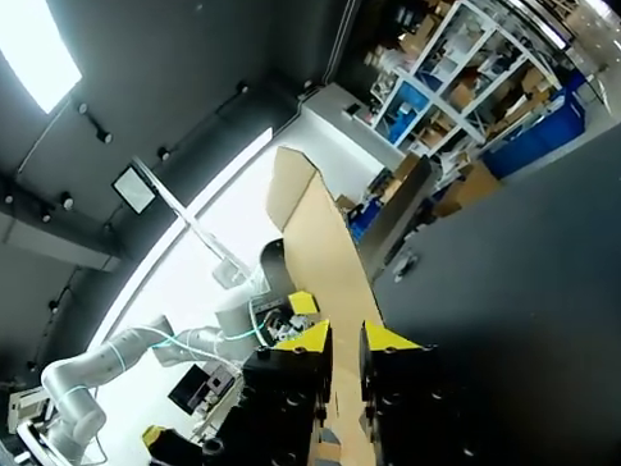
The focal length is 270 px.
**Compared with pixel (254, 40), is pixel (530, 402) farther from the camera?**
nope

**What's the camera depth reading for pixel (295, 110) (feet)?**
12.6 ft

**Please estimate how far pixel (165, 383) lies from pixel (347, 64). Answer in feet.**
17.1 ft

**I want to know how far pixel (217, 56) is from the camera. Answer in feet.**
8.7 ft

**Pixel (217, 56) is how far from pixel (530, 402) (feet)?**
12.0 ft

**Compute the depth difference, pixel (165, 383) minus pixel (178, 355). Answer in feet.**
6.9 ft

